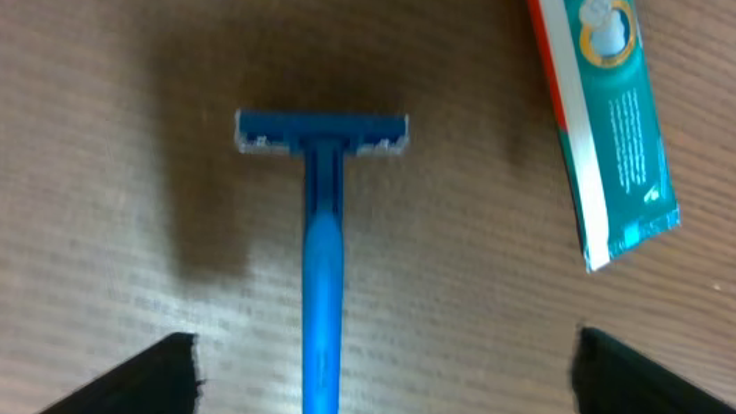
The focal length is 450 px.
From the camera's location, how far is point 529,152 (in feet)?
0.431

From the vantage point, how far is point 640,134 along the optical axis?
122 millimetres

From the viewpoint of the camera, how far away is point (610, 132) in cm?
12.0

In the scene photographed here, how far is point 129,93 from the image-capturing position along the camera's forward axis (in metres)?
0.112

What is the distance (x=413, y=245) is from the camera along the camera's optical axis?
0.135m

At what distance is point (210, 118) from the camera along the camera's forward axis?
117mm

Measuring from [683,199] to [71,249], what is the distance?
0.604 ft

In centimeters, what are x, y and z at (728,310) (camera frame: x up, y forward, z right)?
(-3.7, 16.0, 13.0)

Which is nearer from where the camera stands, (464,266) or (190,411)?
(190,411)

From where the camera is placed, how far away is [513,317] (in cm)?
14.7

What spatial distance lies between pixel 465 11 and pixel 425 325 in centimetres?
9.3

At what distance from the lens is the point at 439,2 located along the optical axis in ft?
0.379

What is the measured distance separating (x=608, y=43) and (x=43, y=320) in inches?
6.60

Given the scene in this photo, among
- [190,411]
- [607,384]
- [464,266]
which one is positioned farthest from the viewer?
[464,266]

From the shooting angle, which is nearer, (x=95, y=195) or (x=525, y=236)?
(x=95, y=195)

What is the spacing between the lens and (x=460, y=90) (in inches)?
4.85

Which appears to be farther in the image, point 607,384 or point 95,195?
point 95,195

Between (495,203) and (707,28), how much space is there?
0.080 metres

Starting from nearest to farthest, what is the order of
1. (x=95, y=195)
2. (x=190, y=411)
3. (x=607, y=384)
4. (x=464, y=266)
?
1. (x=607, y=384)
2. (x=190, y=411)
3. (x=95, y=195)
4. (x=464, y=266)

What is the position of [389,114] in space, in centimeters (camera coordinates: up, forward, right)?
(2.5, 12.2, 0.6)

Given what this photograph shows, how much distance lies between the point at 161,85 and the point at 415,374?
0.114 metres

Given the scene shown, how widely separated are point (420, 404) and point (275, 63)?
0.384 ft

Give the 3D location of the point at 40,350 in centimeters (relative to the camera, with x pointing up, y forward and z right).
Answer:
(-4.1, 12.9, -9.3)
